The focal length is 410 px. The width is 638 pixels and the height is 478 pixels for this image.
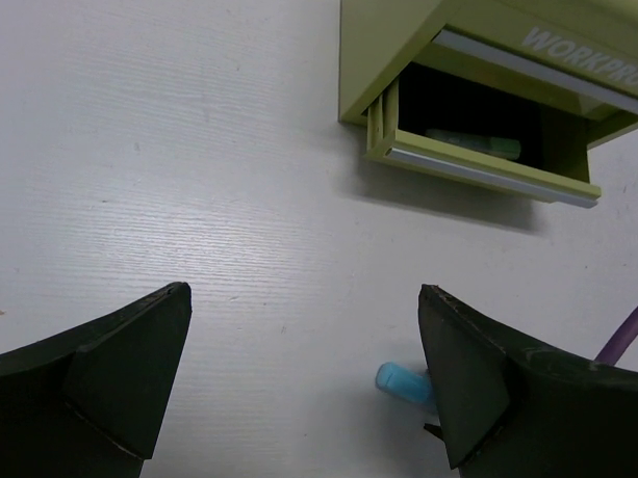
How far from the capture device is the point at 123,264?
0.304m

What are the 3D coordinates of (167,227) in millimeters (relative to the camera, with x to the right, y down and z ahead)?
(-120, -9, 322)

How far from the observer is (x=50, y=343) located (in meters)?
0.088

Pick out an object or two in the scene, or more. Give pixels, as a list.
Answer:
- mint-green highlighter [473,145]

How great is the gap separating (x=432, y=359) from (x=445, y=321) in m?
0.021

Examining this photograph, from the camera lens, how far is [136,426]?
106mm

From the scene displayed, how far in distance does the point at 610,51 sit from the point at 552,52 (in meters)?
0.041

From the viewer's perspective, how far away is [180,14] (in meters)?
0.366

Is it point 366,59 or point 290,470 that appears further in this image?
point 366,59

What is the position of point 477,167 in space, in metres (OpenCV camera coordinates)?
(0.138, -0.062, 0.357)

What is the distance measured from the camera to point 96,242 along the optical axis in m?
0.301

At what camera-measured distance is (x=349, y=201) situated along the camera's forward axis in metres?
0.389

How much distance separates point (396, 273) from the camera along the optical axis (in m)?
0.390

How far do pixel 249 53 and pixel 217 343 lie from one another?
26.5 cm

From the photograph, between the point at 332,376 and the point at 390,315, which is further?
the point at 390,315

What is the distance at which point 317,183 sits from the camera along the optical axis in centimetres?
38.1
